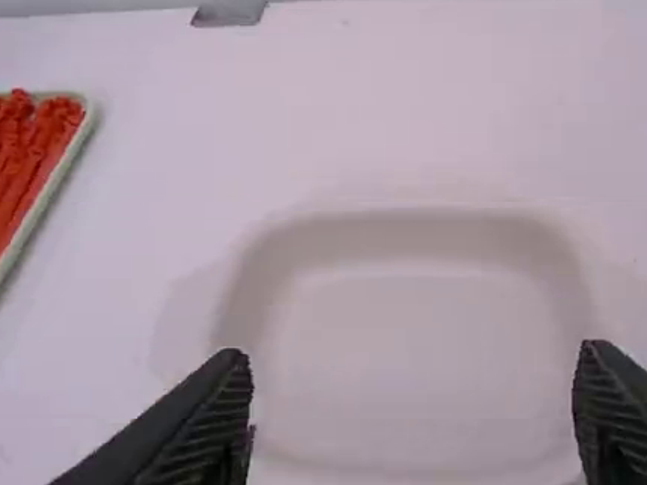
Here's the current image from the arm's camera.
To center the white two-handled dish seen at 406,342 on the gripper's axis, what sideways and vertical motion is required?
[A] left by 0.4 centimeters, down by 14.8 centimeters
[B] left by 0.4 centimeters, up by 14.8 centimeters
[A] left by 0.4 centimeters, down by 14.8 centimeters
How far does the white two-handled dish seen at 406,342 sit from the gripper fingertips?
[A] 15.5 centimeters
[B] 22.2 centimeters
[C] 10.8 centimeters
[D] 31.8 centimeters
[B] 22.2 centimeters
